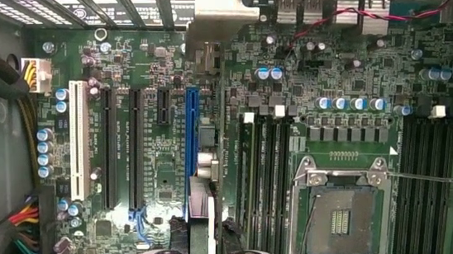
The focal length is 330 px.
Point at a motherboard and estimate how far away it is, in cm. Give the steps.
Location: (293, 128)
Endpoints: (40, 156), (432, 158)
Apparent span = sqrt((432 - 40)^2 + (158 - 156)^2) = 392 px
Real span: about 29.2 cm
Depth = focal length * real span / apparent span = 330 * 29.2 / 392 = 24.6 cm
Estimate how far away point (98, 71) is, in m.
0.237
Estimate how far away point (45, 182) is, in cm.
24.4
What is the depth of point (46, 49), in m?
0.235
